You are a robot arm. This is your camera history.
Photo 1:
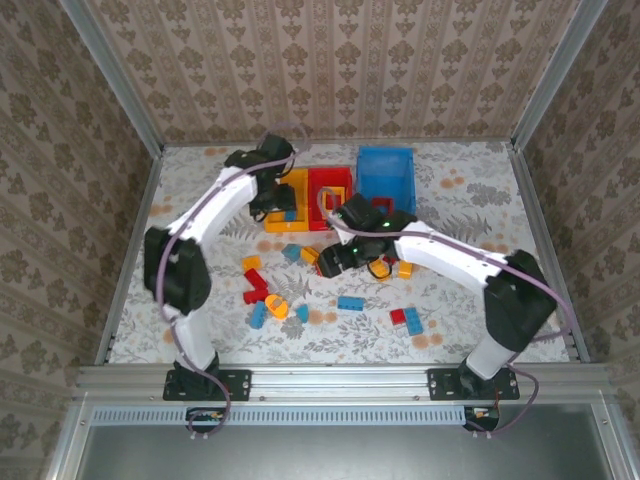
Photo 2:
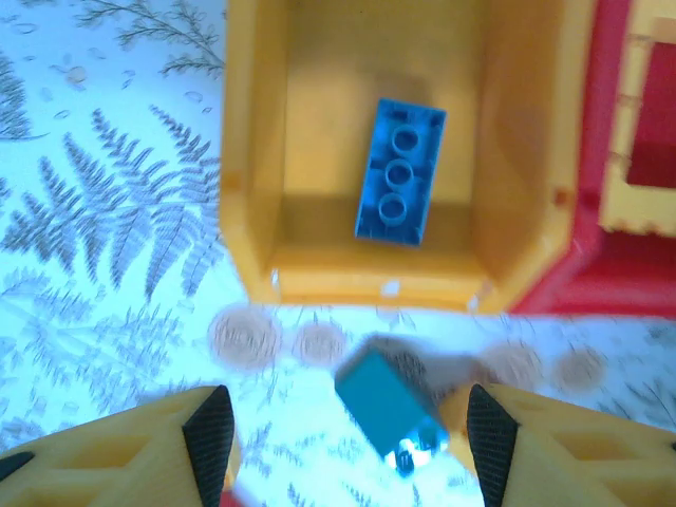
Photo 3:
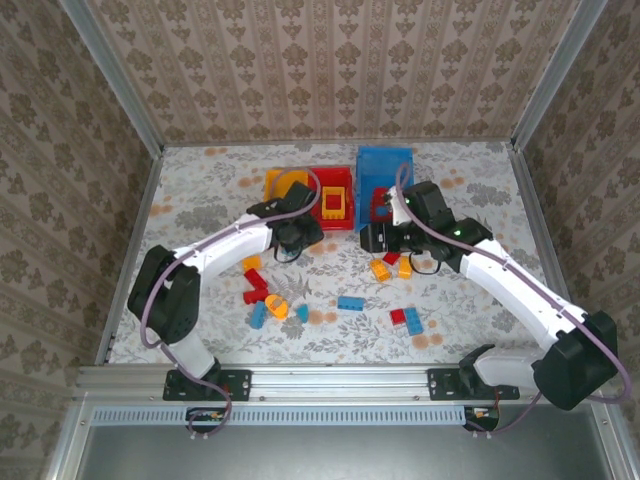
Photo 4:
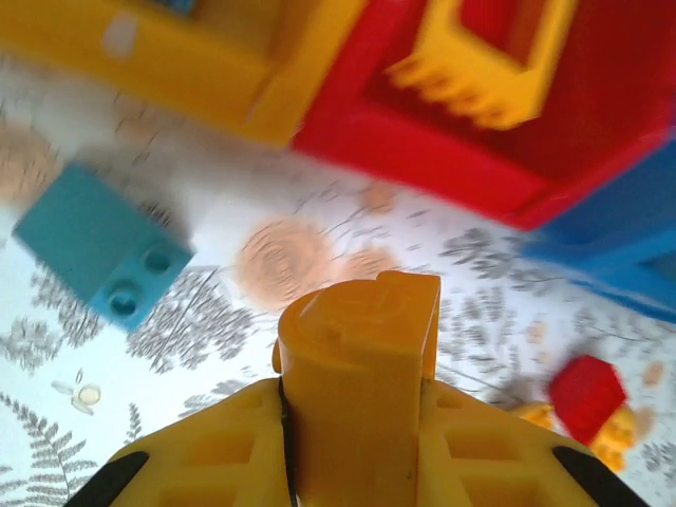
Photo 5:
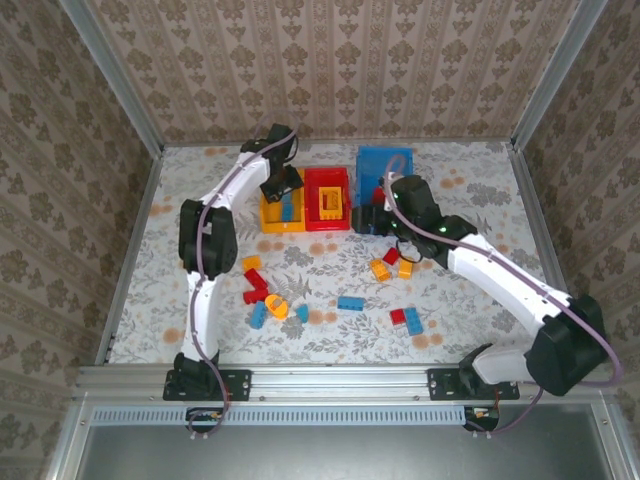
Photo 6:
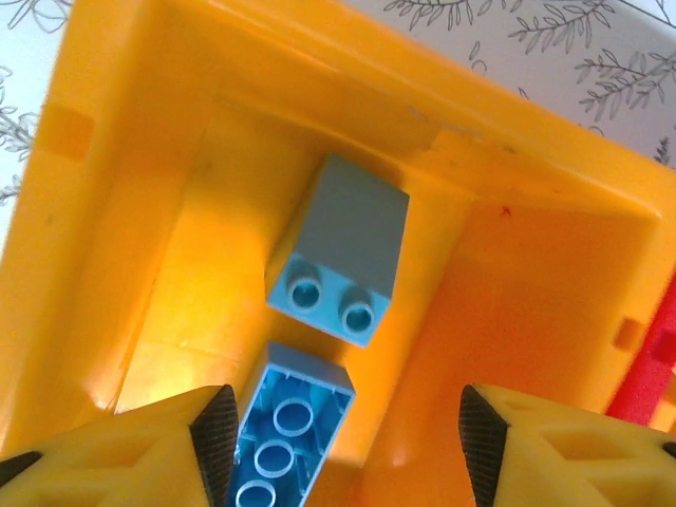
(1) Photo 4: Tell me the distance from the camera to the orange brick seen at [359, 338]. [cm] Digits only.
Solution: 6.7
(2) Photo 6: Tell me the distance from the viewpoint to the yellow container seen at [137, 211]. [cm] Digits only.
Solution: 9.3
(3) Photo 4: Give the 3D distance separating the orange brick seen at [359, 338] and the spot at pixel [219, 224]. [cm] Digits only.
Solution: 11.7
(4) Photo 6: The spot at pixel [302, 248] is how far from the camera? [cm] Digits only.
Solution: 11.0
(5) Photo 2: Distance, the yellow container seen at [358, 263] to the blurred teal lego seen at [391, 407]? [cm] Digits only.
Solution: 7.7
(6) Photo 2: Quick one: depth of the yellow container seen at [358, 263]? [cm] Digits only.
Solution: 18.2
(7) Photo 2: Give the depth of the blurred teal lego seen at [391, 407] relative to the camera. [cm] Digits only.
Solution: 20.3
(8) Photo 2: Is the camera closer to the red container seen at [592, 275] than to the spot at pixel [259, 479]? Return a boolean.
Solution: true
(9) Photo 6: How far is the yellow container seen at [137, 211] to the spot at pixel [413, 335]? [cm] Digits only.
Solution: 10.9
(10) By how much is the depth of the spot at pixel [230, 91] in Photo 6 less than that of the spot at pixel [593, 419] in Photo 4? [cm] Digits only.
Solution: 11.7
